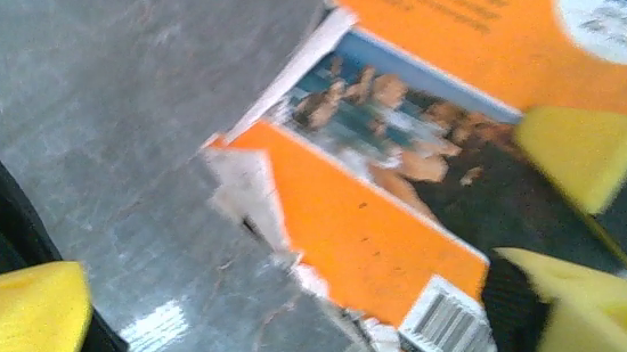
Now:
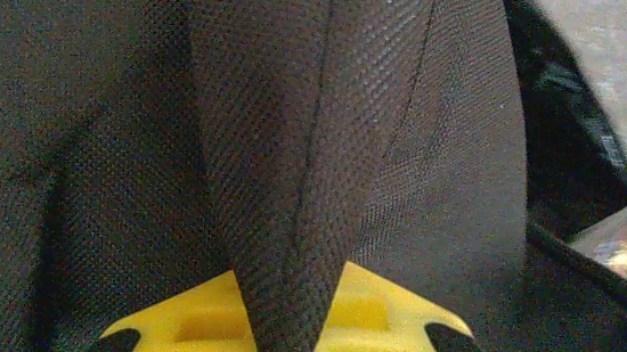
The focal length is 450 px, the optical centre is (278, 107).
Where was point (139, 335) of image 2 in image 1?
on the gripper
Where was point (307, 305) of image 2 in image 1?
on the gripper
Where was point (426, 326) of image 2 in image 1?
on the gripper
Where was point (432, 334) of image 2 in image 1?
on the gripper
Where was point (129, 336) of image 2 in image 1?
on the gripper
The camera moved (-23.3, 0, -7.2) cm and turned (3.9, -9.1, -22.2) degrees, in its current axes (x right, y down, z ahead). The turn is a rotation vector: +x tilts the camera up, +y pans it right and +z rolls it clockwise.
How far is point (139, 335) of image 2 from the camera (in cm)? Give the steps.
In image 1: it moves with the camera, so can't triangulate
Depth by eye ≈ 6.2 cm
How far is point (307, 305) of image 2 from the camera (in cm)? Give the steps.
In image 1: it moves with the camera, so can't triangulate
Depth by eye ≈ 6.1 cm
